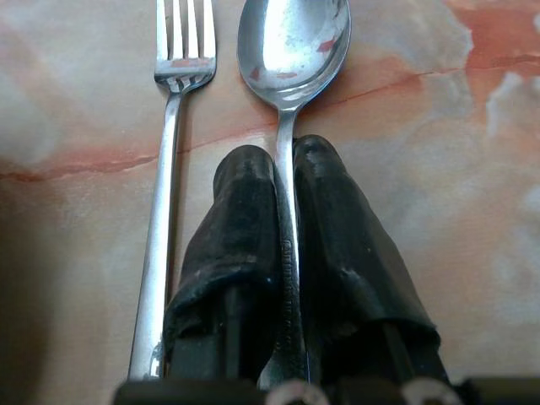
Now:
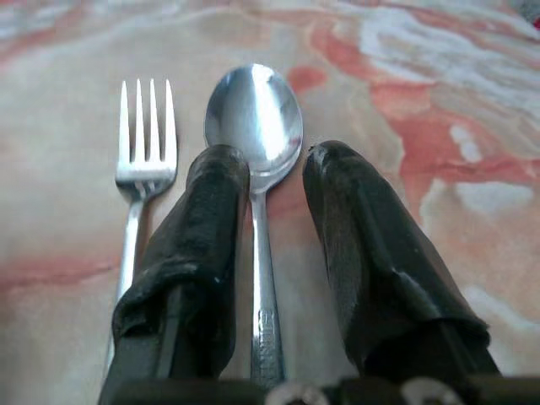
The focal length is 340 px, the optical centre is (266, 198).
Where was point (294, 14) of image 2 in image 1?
out of view
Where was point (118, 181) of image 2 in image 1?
[156, 76]
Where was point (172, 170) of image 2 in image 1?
[211, 66]
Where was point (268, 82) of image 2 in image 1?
out of view
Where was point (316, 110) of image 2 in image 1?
[370, 2]
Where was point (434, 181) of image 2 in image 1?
[508, 75]
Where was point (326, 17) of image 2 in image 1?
out of view
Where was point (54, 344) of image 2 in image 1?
[102, 223]
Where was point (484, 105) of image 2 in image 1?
out of view
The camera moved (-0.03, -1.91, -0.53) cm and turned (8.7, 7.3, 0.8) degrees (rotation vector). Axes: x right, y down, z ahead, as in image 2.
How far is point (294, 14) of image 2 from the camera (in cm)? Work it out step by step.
In image 1: out of view, so can't triangulate
Depth ≈ 24.1 cm
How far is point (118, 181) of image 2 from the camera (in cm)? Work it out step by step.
In image 1: (156, 76)
Lens distortion: small
With the camera's turn undone = (156, 76) rotated by (-8.7, -7.3, -0.8) degrees = (110, 129)
Parallax in y = 129 − 181 = -52 px
Pixels from centre = 129 − 198 = -69 px
Depth = (focal length × move down − pixels from centre × move ahead) / parallax = (340 × (-1.91) − (-69) × (-0.53)) / (-52) = (-649.4 − 36.57) / (-52) = -685.97 / (-52) = 13.2 cm
